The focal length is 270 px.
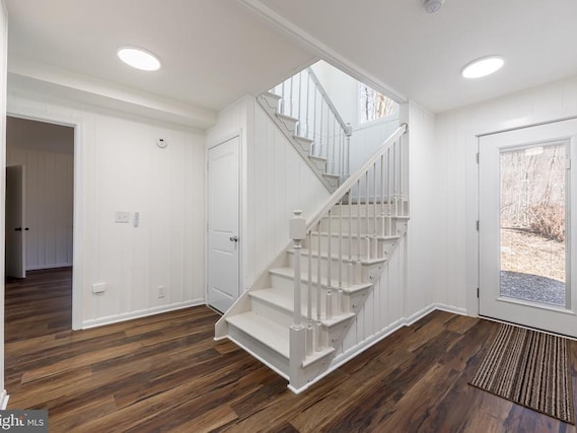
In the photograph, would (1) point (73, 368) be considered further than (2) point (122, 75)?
No

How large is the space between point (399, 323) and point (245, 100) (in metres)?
2.76

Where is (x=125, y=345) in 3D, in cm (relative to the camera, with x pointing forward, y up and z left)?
(244, -114, 143)

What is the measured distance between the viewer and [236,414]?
1.56 metres

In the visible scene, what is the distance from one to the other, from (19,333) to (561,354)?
4806 mm

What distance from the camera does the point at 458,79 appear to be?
2.34 meters

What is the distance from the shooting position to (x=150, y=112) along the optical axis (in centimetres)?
296

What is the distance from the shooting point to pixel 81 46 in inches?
82.3

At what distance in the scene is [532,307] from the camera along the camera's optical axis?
2488 millimetres

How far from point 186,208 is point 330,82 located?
3.16 m

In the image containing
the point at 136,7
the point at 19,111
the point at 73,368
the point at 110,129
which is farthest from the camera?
the point at 110,129

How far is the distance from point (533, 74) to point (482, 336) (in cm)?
239

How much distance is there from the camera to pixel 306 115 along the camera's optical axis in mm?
3601

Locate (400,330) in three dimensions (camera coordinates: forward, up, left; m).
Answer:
(2.60, -1.13, -1.12)

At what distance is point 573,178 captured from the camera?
7.42 feet

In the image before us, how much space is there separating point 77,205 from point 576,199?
470 cm

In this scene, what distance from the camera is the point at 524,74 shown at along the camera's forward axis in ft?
7.31

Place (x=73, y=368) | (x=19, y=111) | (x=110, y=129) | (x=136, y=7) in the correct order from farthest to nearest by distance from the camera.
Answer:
(x=110, y=129)
(x=19, y=111)
(x=73, y=368)
(x=136, y=7)

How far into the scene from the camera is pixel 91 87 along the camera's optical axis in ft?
8.35

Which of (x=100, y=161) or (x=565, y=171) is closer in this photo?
(x=565, y=171)

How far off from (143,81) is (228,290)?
2.28m

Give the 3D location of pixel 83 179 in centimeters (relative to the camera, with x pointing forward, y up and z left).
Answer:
(279, 37, 204)

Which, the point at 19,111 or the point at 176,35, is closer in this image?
the point at 176,35
